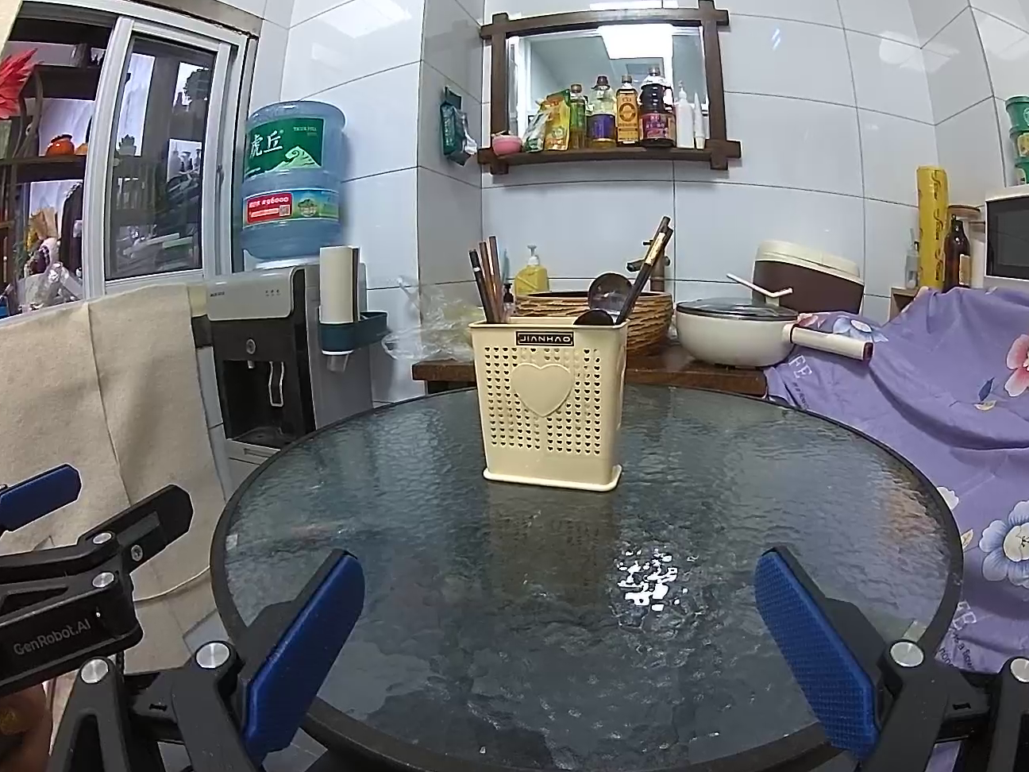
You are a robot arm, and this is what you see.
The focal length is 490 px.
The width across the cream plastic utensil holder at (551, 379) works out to 135 mm.
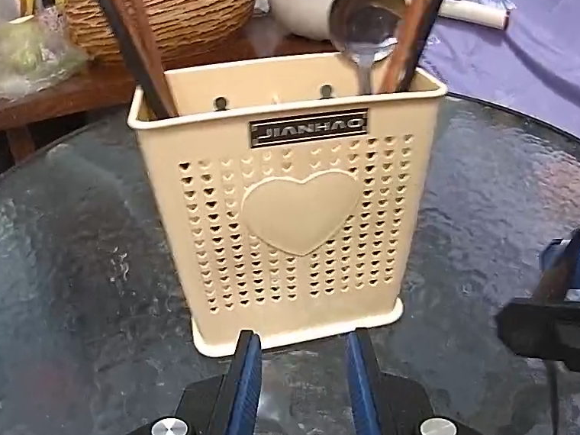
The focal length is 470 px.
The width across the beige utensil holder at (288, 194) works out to 130 mm.
